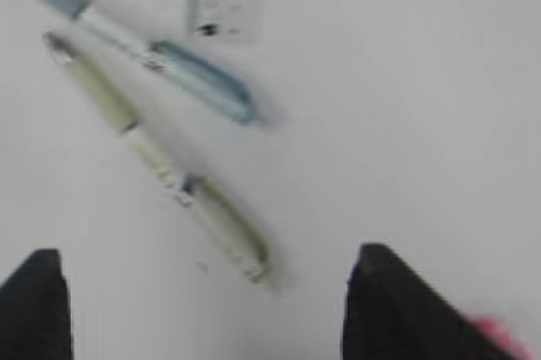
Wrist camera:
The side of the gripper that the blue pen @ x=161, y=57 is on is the left.
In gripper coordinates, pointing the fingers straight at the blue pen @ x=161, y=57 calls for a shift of 1.4 cm to the left and 4.4 cm down.
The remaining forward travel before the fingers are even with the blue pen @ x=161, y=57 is 20.9 cm.
